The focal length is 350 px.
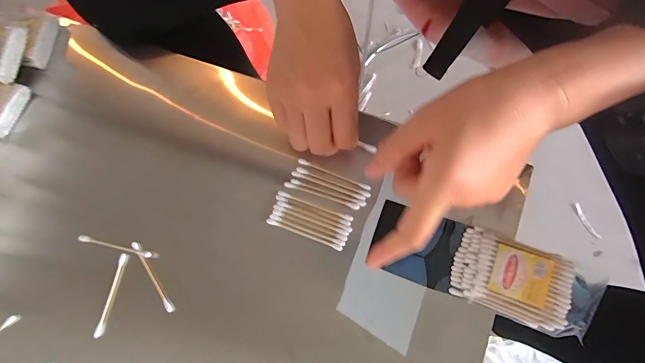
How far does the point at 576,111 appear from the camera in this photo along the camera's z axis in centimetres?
21.6

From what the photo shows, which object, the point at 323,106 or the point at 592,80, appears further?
the point at 323,106

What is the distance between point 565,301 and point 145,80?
0.516 metres

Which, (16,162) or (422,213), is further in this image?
(16,162)

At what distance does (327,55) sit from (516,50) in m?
0.236

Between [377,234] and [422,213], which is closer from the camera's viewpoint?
[422,213]

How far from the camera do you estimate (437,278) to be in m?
0.308

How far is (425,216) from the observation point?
8.78 inches

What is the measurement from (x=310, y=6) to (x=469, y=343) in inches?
11.91

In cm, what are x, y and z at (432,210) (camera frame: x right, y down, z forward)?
(6.8, 1.8, 22.1)

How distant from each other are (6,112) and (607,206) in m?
0.988

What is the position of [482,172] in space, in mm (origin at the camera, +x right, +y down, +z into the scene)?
(98, -5, 216)

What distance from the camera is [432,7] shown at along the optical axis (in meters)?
0.392

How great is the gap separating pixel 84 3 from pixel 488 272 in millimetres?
452

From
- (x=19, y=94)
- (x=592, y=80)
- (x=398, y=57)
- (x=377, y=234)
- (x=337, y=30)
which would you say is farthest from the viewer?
(x=398, y=57)

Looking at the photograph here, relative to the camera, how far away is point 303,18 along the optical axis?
0.274 meters

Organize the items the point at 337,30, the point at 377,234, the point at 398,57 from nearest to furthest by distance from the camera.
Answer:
the point at 337,30 < the point at 377,234 < the point at 398,57

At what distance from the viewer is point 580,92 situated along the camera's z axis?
20.9 cm

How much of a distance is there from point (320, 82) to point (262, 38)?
528 mm

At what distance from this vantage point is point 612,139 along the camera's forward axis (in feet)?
0.749

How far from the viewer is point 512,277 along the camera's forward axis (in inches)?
11.39

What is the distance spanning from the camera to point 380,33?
2.921 ft

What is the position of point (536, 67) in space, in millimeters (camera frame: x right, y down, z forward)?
(126, -67, 209)
